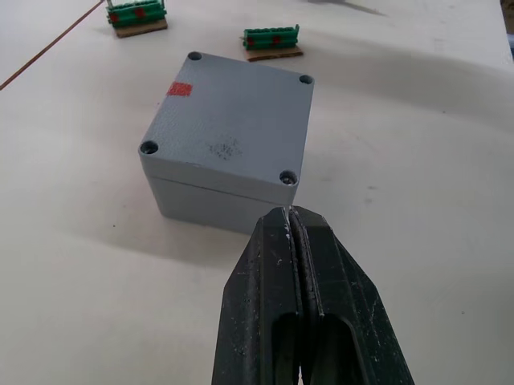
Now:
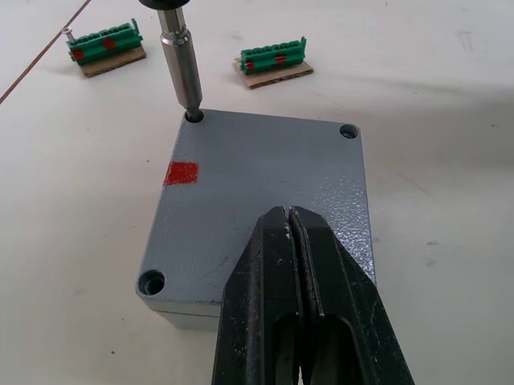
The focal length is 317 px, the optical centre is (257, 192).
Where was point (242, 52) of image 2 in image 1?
[245, 30]
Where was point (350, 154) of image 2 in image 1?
[302, 92]
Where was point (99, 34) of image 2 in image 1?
[133, 4]
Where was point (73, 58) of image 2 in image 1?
[109, 21]
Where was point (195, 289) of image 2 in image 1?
[177, 154]
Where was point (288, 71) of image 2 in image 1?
[282, 51]
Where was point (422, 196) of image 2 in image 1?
[373, 154]
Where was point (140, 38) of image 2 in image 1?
[165, 12]
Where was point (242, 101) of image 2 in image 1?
hidden
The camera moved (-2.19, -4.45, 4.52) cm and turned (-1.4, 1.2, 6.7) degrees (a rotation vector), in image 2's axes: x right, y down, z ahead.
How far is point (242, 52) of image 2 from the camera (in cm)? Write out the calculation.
Match in image 1: (245, 30)
Lens distortion: small
Without the rotation = (245, 30) rotated by (1.4, -1.2, -6.7) degrees = (219, 23)
Disparity in y = 23 - 52 = -29 px
Pixels from centre = 23 - 192 = -169 px
Depth = (focal length * move down - pixels from centre * move ahead) / disparity = (317 * (-4.45) - (-169) * 4.52) / (-29) = (-1410.65 - (-763.88)) / (-29) = -646.77 / (-29) = 22.3 cm
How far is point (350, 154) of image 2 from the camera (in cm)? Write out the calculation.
Match in image 1: (302, 92)
Lens distortion: small
Without the rotation = (302, 92) rotated by (1.4, -1.2, -6.7) degrees = (283, 79)
Disparity in y = 79 - 154 = -75 px
Pixels from centre = 79 - 192 = -113 px
Depth = (focal length * move down - pixels from centre * move ahead) / disparity = (317 * (-4.45) - (-113) * 4.52) / (-75) = (-1410.65 - (-510.76)) / (-75) = -899.89 / (-75) = 12.0 cm
